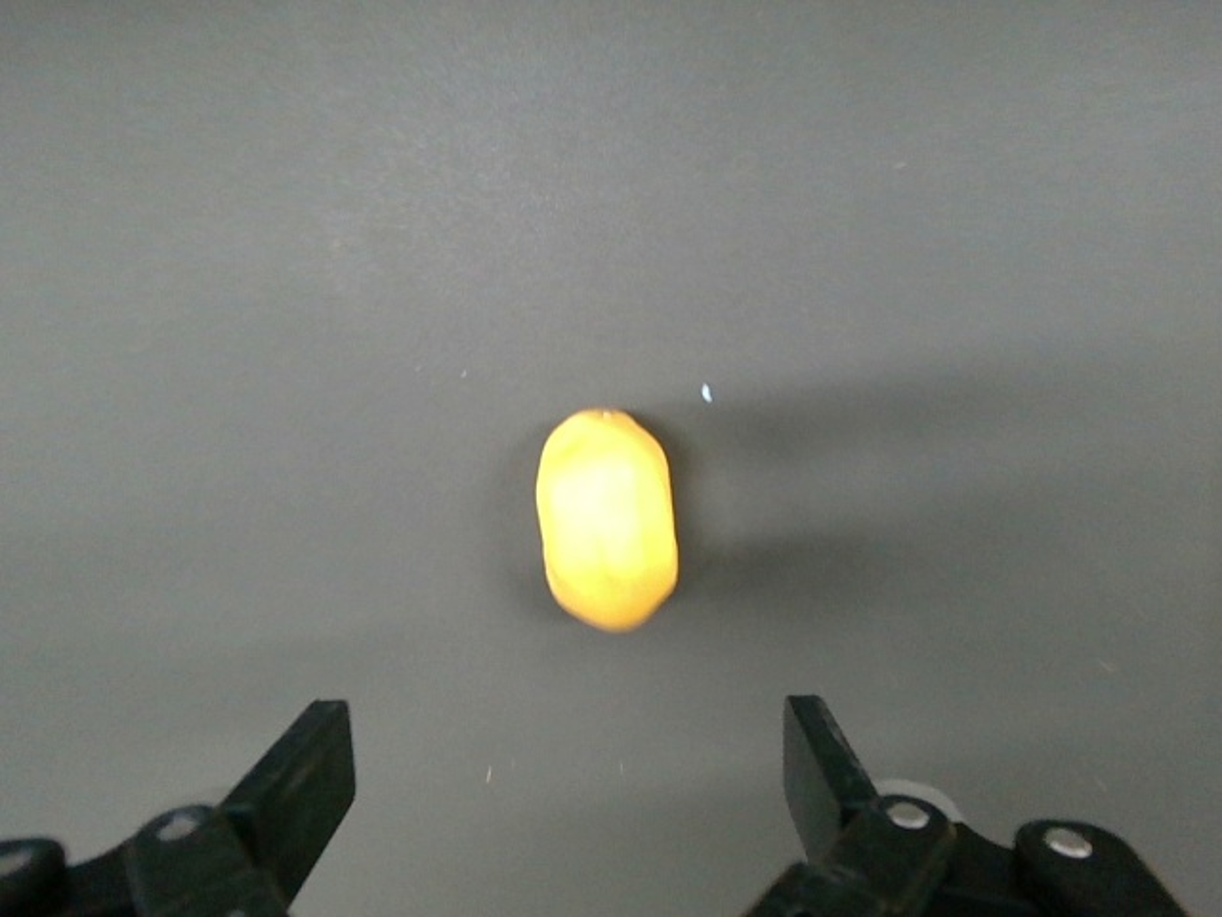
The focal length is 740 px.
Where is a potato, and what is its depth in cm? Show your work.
Position in the image: (606, 518)
Endpoints: (594, 410), (619, 630)
Span in pixels = √((619 − 594)² + (630 − 410)²) = 221 px
Real span ≈ 9.0 cm
Depth = focal length × real span ÷ span in pixels = 740 × 9.0 ÷ 221 = 30.1 cm
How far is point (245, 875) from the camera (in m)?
0.088
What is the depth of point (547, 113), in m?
0.302
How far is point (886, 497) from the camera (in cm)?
33.7
